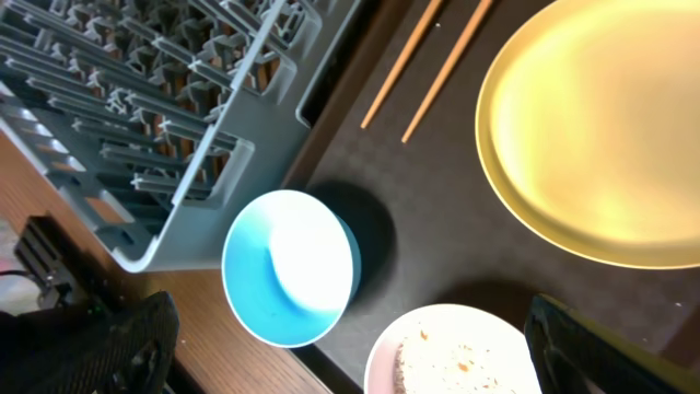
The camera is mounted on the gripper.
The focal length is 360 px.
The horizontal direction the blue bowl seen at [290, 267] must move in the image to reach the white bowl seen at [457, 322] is right.
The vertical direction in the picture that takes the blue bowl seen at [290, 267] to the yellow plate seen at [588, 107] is up.
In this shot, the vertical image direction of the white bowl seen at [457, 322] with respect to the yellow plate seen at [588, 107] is down.
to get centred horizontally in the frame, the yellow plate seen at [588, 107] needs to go left.
